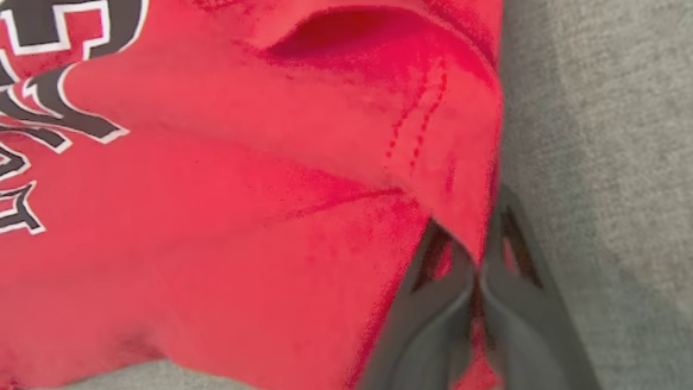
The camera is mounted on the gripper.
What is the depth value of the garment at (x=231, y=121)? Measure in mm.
137 millimetres
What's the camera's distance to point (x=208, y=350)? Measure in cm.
16.3 centimetres
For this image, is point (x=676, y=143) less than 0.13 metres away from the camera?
Yes
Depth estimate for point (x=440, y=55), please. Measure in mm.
116 millimetres
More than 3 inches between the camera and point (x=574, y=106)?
Yes
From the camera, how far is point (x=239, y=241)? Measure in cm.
15.6 centimetres
